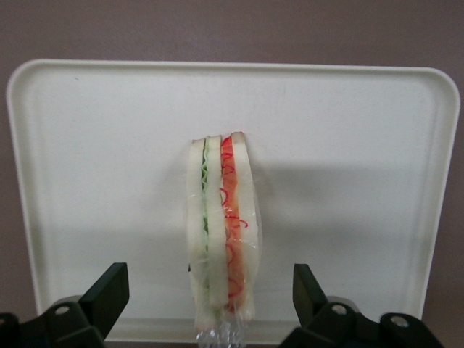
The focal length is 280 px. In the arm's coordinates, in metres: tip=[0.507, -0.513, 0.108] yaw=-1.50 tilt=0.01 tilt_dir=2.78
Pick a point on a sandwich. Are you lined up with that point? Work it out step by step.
Sandwich: at (222, 233)
Where the gripper would land: (215, 252)
Offset right in the image: about 0.004 m
Offset up in the image: about 0.010 m
Image right, in the arm's axes = (cos(yaw), sin(yaw)) = (cos(-1.50), sin(-1.50)) = (0.071, -0.997)
Image up, in the arm's axes = (-sin(yaw), cos(yaw)) = (0.997, 0.071)
Move = offset right * image right + offset up * image up = 0.004 * (0.071, -0.997) + 0.010 * (0.997, 0.071) = (0.010, -0.003) m
New position = tip + move = (0.507, -0.513) + (0.010, -0.003) = (0.517, -0.516) m
Distance to move = sqrt(0.010^2 + (-0.003)^2) = 0.010 m
Lined up (within 0.02 m)? 0.010 < 0.02, so yes
